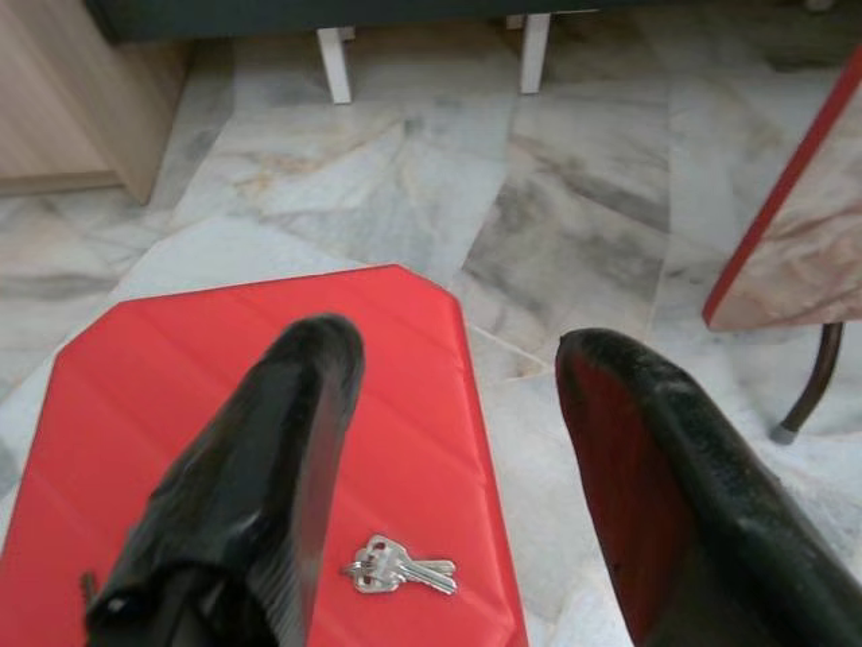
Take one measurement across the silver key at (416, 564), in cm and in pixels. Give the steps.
True span ≈ 5.1 cm
Edges: (349, 563), (454, 565)
Apparent span = √((454 − 349)² + (565 − 563)²) = 105 px
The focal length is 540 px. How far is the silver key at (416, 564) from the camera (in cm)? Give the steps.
Depth = focal length × true span ÷ apparent span = 540 × 5.1 ÷ 105 = 26.2 cm
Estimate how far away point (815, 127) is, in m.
0.369
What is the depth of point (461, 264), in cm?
89.5
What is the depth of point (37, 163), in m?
0.898
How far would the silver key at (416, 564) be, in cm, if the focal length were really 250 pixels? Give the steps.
Depth = focal length × true span ÷ apparent span = 250 × 5.1 ÷ 105 = 12.1 cm
